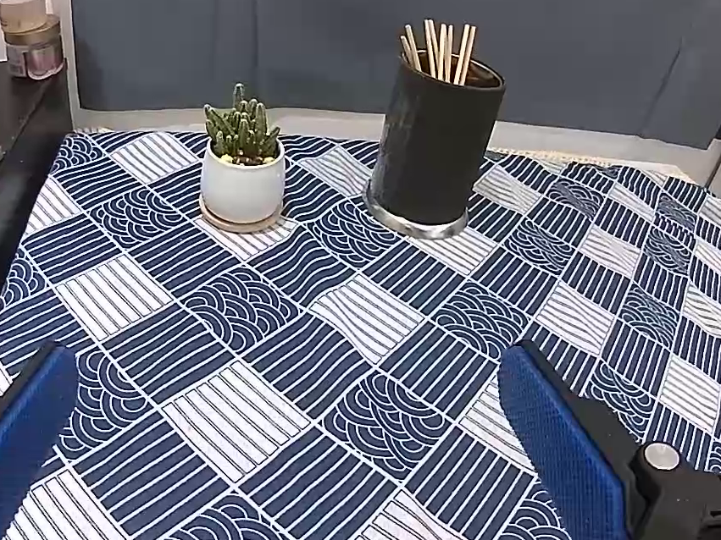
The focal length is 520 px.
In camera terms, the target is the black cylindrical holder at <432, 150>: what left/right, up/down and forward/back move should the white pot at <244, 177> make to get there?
17.0 cm right / 2.6 cm up / 1.4 cm forward
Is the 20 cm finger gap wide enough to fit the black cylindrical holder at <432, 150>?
Yes
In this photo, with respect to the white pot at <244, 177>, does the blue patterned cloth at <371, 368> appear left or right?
Right
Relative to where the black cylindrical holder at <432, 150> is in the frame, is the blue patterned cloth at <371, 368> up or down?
Down
